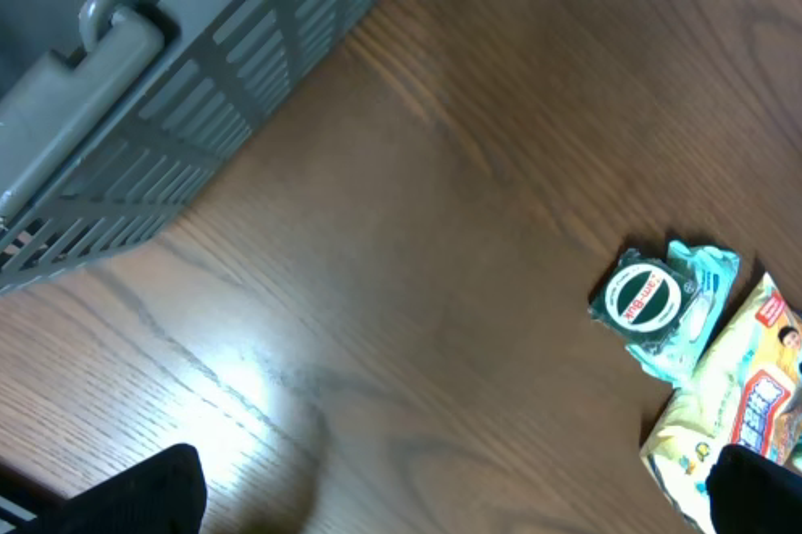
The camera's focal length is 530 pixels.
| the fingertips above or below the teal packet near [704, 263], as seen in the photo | Below |
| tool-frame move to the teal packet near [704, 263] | Right 204 mm, down 93 mm and forward 317 mm |
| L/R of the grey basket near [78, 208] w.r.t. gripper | Left |
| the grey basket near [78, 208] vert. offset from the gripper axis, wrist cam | Up 14 mm |
